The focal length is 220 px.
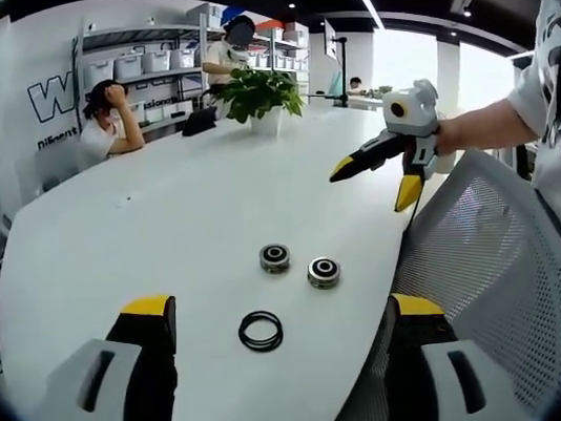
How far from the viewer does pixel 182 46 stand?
214.5cm

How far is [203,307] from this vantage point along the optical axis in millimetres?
243

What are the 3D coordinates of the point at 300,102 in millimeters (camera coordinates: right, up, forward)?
(84, 459, 867)

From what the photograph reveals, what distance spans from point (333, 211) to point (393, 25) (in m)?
5.713

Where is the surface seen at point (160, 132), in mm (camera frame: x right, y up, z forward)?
(-1431, 892, 2243)

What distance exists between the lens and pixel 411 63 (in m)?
3.609

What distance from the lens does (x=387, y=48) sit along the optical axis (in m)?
3.728

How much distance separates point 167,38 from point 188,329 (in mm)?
3070

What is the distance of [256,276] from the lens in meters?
0.286

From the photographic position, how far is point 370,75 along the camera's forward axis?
4.241m

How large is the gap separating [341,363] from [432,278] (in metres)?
0.158

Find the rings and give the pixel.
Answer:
(261,330)

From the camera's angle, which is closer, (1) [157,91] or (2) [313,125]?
(2) [313,125]

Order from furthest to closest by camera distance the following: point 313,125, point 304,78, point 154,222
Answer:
point 304,78 → point 313,125 → point 154,222

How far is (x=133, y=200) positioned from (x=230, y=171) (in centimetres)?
27.4

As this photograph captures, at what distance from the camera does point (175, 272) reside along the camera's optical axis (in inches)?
11.39

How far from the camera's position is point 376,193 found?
46.0 cm
